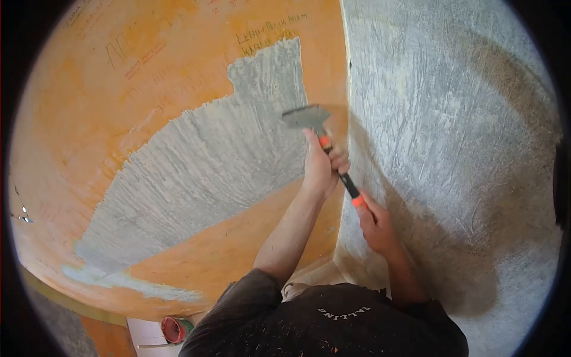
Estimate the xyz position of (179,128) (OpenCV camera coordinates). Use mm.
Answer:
(-183, -93, 257)

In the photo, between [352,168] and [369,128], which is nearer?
[369,128]

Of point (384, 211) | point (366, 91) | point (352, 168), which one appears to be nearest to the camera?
point (366, 91)

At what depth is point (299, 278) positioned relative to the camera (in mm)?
1398

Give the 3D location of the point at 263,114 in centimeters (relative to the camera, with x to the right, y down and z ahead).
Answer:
(-4.7, -12.6, 31.4)

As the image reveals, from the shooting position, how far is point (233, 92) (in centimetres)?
26.0

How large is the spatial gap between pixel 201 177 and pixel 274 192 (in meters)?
0.20

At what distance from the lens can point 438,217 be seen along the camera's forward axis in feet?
0.81

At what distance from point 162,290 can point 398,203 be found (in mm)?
1044

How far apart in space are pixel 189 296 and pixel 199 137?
1031 millimetres

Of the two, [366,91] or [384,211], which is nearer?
[366,91]

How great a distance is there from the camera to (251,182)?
1.387 ft

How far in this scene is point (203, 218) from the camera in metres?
0.43

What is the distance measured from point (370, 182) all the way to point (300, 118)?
0.26 m

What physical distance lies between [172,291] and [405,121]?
1.12m

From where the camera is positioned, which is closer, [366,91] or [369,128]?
[366,91]

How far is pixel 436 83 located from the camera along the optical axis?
150 mm

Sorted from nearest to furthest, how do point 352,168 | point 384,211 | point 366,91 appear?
point 366,91
point 384,211
point 352,168

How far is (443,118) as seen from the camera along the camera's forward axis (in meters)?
0.17

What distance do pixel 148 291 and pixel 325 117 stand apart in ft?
3.37

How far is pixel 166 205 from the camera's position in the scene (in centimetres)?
34.9

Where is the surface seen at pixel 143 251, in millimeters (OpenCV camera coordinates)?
(-458, 212, 413)

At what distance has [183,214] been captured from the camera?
39.2 cm
